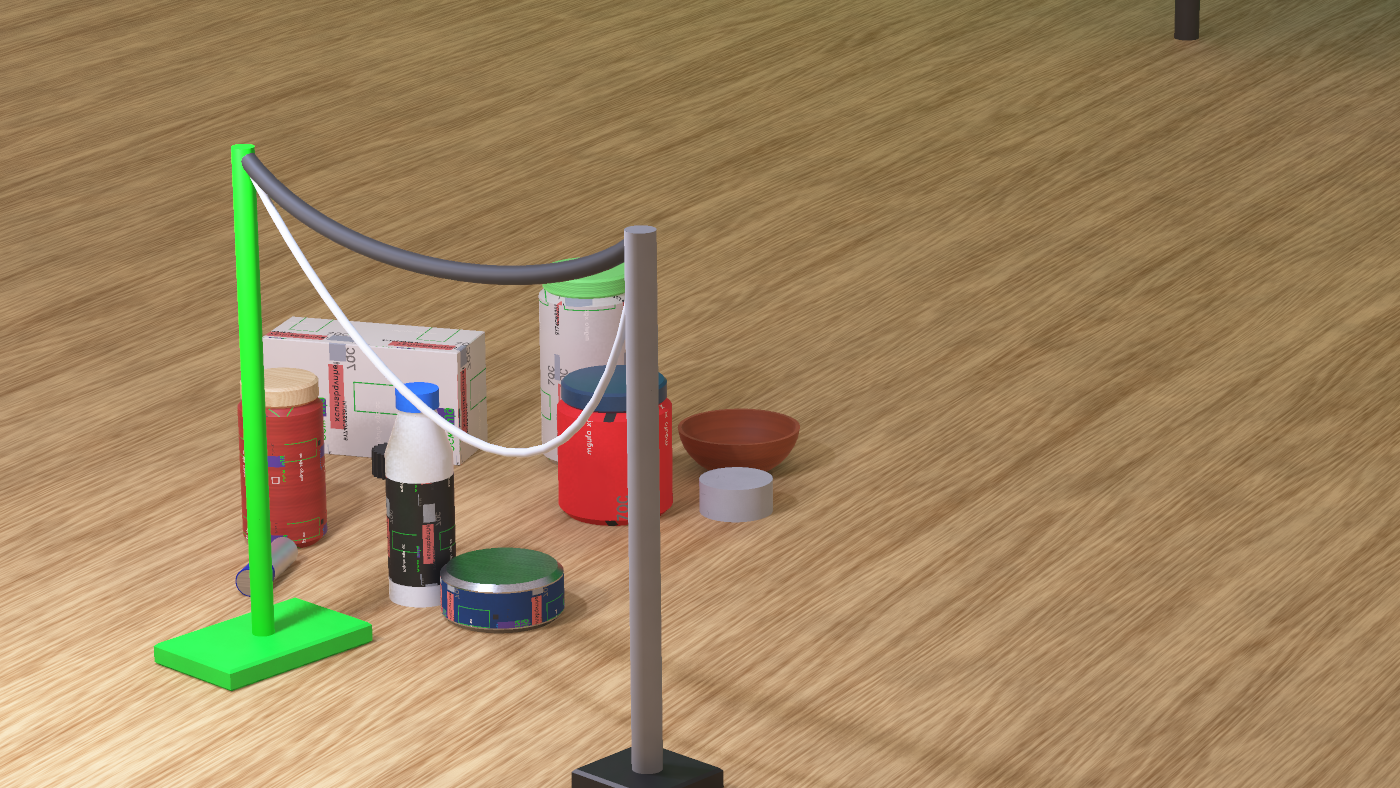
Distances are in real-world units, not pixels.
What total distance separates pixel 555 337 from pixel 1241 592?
57.5 cm

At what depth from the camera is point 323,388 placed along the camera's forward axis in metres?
3.117

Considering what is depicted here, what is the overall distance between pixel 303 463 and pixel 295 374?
6.6 centimetres

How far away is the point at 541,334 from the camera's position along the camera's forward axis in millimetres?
3079

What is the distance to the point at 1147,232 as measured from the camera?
12.331ft

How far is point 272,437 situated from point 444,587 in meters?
0.208

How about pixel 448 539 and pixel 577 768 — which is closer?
pixel 577 768

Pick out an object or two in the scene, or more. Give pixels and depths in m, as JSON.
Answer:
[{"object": "bottle", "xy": [418, 501], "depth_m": 2.776}, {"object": "can", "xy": [502, 590], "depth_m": 2.736}]

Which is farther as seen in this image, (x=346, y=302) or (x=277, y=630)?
(x=346, y=302)

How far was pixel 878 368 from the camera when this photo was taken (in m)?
3.343

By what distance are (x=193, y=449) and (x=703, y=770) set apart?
0.806 meters

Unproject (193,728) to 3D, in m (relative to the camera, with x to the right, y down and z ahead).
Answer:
(-0.324, 0.214, 2.586)

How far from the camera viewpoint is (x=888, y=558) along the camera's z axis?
288.8 centimetres

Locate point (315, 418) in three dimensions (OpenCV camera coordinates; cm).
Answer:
(-27.5, 1.8, 289.8)

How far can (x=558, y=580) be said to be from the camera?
2760 mm

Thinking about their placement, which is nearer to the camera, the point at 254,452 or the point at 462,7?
the point at 254,452

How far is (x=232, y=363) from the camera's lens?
3373 millimetres

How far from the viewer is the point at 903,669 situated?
2.676 m
